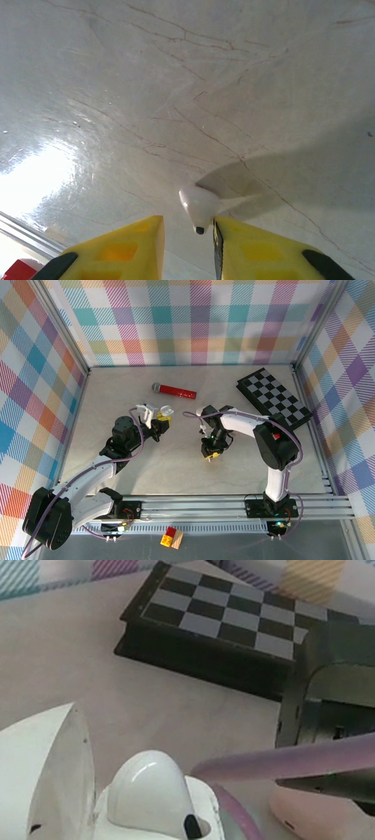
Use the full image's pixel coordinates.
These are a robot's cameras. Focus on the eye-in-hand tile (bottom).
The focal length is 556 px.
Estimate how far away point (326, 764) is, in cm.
14.8
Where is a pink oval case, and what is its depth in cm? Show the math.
Location: (318, 814)
Opposite edges: (271, 811), (347, 825)
Size in pixels = sqrt((347 - 271)^2 + (825 - 811)^2) = 77 px
Physical size: about 5.9 cm
Depth = focal length * physical size / size in pixels = 556 * 5.9 / 77 = 42.6 cm
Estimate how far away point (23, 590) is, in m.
0.674
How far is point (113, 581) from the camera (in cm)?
73.1
